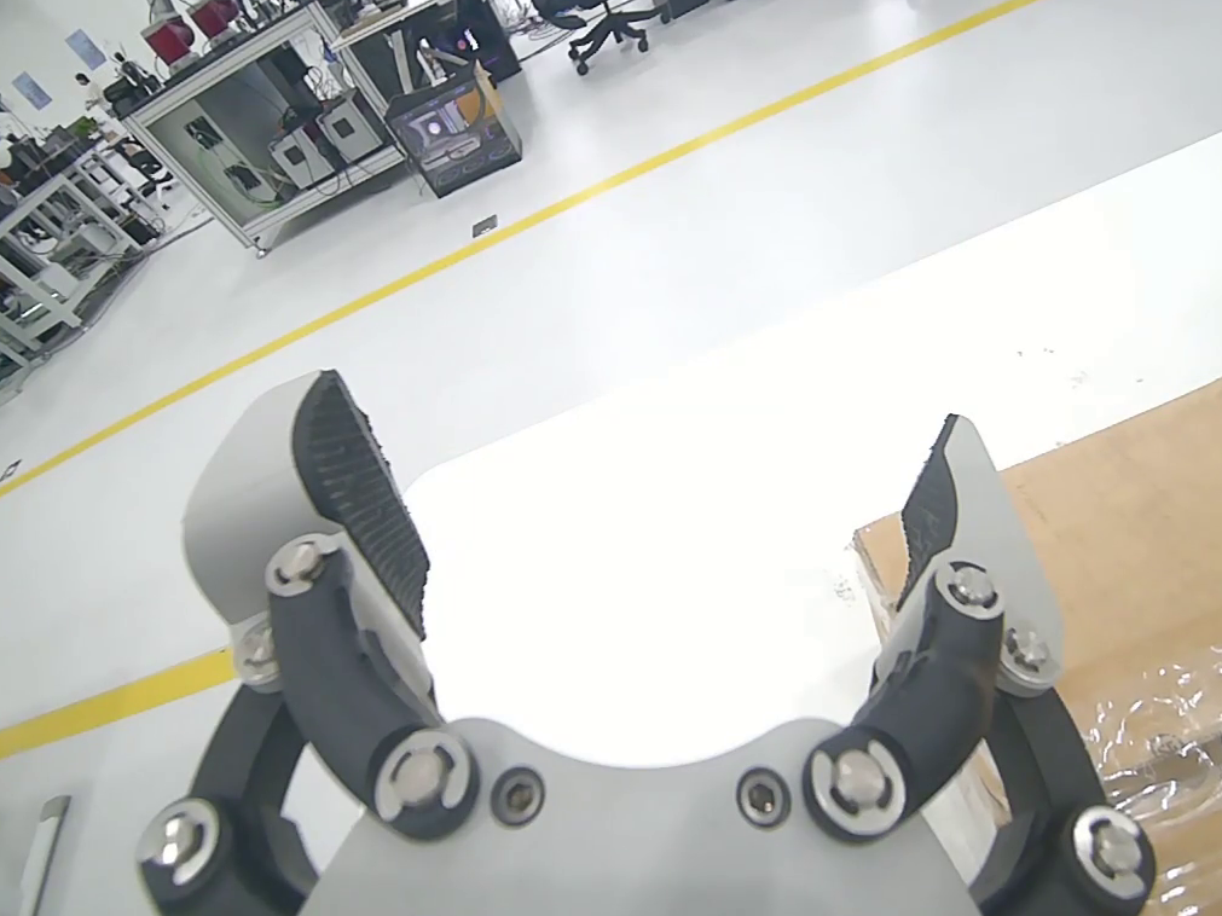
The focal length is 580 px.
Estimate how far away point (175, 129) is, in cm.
269.8
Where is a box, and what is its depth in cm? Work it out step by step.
Location: (456, 131)
Edges: (407, 155), (503, 106)
Size in pixels = √((503 - 407)² + (155 - 106)²) = 108 px
Real size ≈ 49.9 cm
Depth = focal length · real size / size in pixels = 580 · 49.9 / 108 = 268.0 cm
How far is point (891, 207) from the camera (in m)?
1.60
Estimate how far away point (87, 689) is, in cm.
144.3
